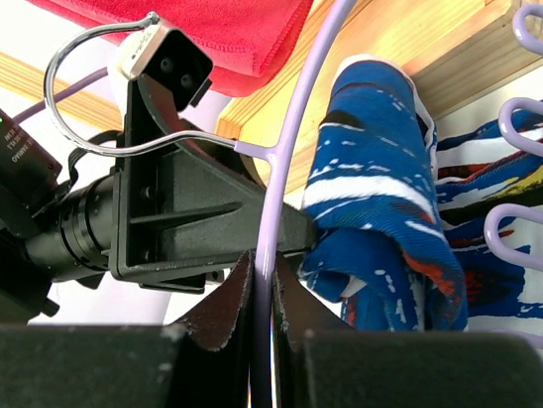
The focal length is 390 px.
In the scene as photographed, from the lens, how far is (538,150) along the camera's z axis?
18.6 cm

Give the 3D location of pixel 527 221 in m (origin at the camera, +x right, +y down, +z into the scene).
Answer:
(0.132, 0.009, 0.199)

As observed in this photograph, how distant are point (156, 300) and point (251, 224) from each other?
0.756 m

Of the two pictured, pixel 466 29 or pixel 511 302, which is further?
pixel 466 29

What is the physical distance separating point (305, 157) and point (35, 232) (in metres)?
0.255

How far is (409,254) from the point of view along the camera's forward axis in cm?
14.6

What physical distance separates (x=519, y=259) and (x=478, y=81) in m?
0.142

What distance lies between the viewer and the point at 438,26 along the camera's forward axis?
1.133ft

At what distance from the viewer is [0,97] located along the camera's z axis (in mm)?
750

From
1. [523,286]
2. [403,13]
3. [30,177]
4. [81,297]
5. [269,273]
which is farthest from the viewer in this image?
[81,297]

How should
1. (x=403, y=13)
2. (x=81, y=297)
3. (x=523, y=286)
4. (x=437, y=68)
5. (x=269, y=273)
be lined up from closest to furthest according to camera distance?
(x=269, y=273) → (x=523, y=286) → (x=437, y=68) → (x=403, y=13) → (x=81, y=297)

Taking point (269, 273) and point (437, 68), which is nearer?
point (269, 273)

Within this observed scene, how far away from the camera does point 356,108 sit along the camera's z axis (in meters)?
0.199

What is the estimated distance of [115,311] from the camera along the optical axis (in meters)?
0.803

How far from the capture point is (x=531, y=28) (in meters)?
0.228

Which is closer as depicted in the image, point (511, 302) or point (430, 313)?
point (430, 313)

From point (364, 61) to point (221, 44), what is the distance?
0.481ft

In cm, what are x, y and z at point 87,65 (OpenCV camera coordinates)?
(-39.9, -30.0, 84.1)

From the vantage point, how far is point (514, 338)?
0.113 ft

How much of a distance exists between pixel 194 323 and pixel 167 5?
12.55 inches

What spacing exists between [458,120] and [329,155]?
16.5 cm

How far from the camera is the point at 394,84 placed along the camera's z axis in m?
0.228

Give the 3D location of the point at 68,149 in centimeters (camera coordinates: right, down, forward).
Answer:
(-42.0, -11.3, 80.1)
